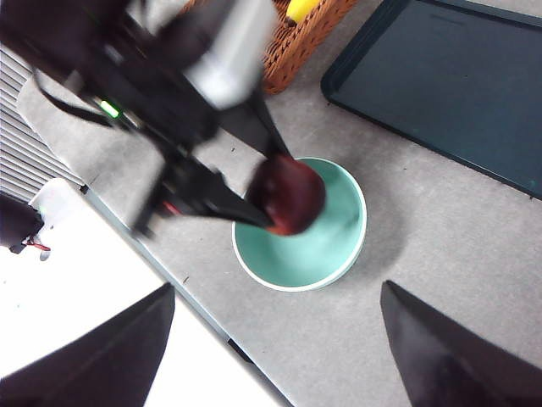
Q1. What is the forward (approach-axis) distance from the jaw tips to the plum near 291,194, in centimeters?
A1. 14.0 cm

